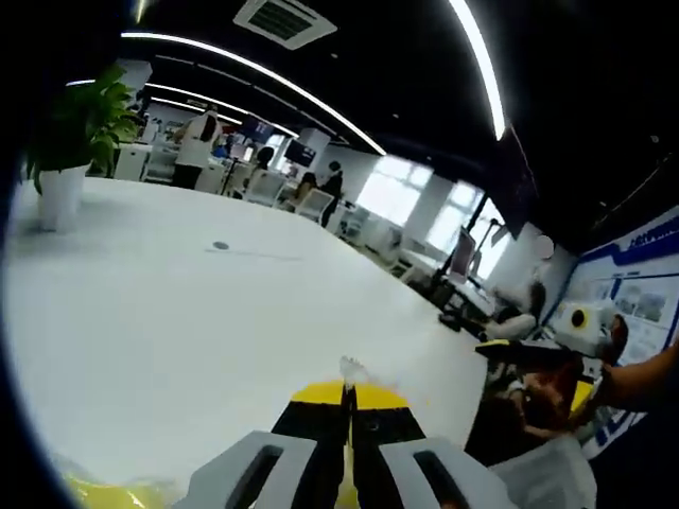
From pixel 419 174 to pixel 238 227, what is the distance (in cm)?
505.2

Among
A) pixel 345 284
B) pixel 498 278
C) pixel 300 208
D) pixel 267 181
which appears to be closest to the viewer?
pixel 345 284

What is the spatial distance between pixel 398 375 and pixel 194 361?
0.31 metres

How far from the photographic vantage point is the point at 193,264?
1.094 ft

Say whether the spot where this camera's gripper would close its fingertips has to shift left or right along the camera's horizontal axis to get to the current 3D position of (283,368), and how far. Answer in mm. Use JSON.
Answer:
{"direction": "left", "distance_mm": 81}

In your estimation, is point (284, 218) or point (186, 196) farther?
point (284, 218)

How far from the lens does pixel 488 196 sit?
75.2cm

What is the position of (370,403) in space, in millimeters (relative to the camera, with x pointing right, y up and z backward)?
(9, -54, -84)

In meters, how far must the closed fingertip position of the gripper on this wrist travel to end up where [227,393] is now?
0.15

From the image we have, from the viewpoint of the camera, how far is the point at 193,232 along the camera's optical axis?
43.2 cm

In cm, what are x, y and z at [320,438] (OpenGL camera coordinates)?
(-1.0, -5.4, -6.0)

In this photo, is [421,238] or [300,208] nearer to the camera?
[300,208]

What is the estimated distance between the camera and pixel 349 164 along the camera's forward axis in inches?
223.00

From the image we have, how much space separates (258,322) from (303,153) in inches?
146.39

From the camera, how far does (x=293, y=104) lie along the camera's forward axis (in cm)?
405.8

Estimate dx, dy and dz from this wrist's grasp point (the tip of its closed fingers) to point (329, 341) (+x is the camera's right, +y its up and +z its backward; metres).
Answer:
(-0.032, -0.055, -0.224)

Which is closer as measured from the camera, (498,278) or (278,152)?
(498,278)

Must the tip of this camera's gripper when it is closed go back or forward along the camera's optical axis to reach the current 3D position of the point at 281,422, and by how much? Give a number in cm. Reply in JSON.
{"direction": "back", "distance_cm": 5.7}

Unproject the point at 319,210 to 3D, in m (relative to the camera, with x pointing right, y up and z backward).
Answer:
(-0.433, 0.920, -3.036)

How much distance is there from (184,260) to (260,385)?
27.7 cm

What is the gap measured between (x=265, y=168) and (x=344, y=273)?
92.62 inches

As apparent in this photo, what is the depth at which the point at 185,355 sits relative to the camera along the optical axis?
18.5 centimetres

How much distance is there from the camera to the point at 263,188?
7.552ft

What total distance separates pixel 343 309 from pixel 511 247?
14.471ft

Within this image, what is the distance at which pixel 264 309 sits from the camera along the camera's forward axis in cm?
34.2

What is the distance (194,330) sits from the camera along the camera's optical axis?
224 millimetres

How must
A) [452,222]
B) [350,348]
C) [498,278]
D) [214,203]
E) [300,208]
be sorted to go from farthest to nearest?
[452,222] > [498,278] > [300,208] > [214,203] > [350,348]
